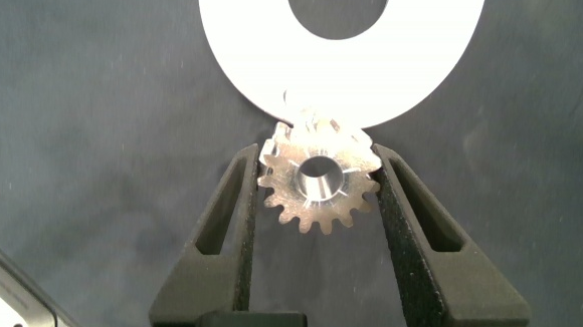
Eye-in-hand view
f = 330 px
Please estimate how far point 353,99 lies from the pin at 305,119. Measure in metres. No need to be exact. Number only.

0.07

How much distance lies between point 414,148 and point 533,266, point to point, in metres? No need to be exact. Number only.

0.10

I want to know how far point 414,148 is from the camera. Measure in metres. No need to be exact. Number only.

0.18

what is distance between point 247,237 and point 37,261
Measure in metres. No need to be exact. Number only.

0.21

Please determine how far apart point 253,92 and point 54,173 are. Measure in metres. No need to be exact. Number only.

0.14

what is distance of the pin at 305,119 to the camera
Measure in metres. No need to be exact. Number only.

0.11

